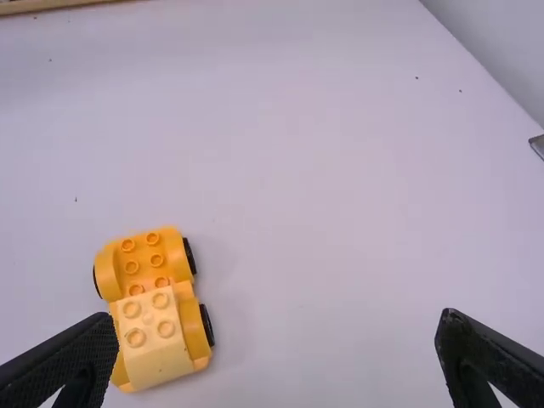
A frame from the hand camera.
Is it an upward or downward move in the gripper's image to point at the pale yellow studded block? down
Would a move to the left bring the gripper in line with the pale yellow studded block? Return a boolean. true
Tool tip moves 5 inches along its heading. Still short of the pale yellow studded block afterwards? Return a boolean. false
